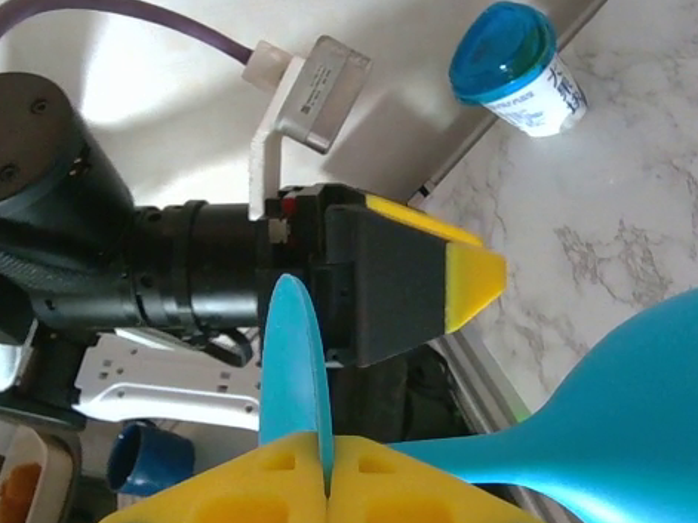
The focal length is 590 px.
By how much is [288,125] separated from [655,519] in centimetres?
17.0

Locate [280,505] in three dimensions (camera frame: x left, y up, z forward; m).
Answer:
(0.008, -0.030, 0.071)

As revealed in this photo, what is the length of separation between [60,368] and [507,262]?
0.39 m

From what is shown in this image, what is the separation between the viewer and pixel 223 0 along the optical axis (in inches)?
20.99

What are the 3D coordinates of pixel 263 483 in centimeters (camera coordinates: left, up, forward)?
(1.1, -2.8, 7.5)

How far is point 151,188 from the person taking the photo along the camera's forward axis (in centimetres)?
62.9

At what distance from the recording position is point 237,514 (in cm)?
7.3

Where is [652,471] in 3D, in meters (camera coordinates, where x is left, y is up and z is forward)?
(-0.059, -0.041, 0.117)

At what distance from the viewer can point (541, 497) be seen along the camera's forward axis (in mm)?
441

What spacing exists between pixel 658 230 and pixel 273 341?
0.40 metres

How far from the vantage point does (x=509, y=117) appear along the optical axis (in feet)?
1.79

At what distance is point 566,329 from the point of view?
470mm

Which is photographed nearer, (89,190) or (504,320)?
(89,190)

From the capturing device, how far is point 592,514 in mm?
125

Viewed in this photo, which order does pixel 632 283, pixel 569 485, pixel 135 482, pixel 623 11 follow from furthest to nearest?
pixel 135 482
pixel 623 11
pixel 632 283
pixel 569 485

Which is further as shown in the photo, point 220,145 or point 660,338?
point 220,145

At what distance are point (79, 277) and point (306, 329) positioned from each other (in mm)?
157

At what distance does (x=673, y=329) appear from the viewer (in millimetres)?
135

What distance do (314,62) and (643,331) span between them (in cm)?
14.8

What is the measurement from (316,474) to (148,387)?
0.39 m

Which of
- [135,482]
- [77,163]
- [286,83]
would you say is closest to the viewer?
[77,163]

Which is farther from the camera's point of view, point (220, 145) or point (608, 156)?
point (220, 145)

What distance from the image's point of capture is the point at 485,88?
1.653 ft
